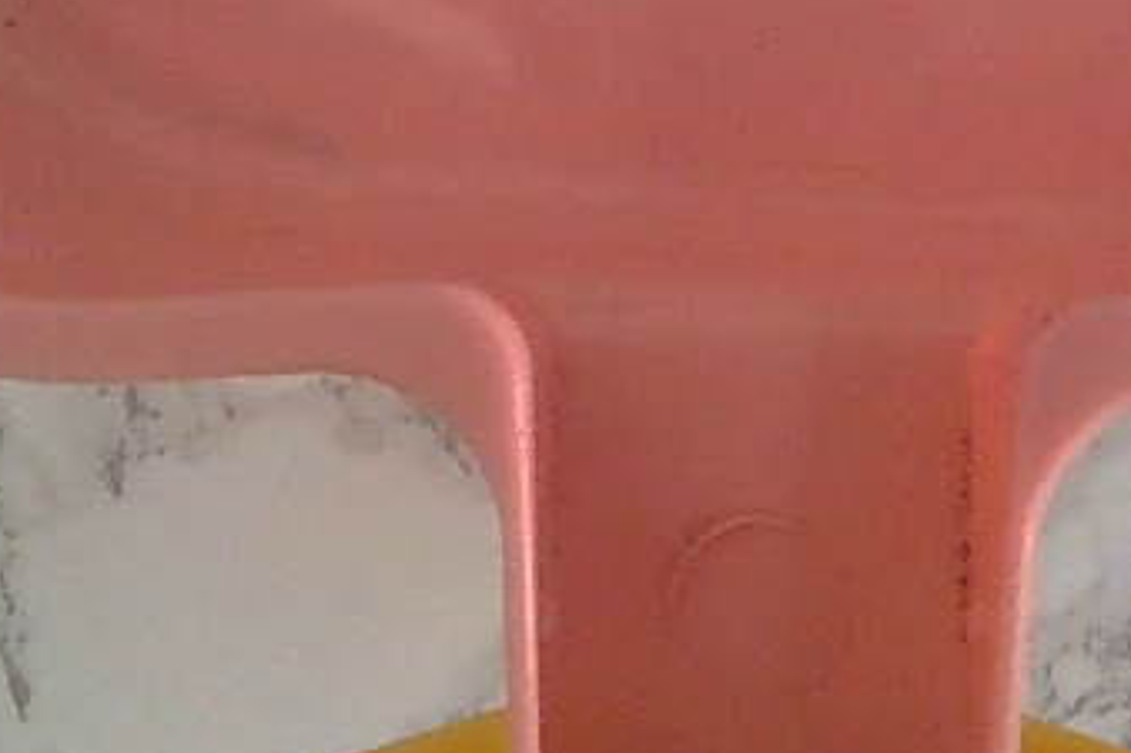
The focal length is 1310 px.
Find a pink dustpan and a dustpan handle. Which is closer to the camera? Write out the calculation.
Pink dustpan: pixel (788, 41), depth ~ 9.2 cm
Dustpan handle: pixel (771, 550), depth ~ 6.5 cm
Depths: 6.5 < 9.2
Answer: dustpan handle
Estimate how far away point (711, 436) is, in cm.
6.4
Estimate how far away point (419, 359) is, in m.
0.060
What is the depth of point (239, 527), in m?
0.121
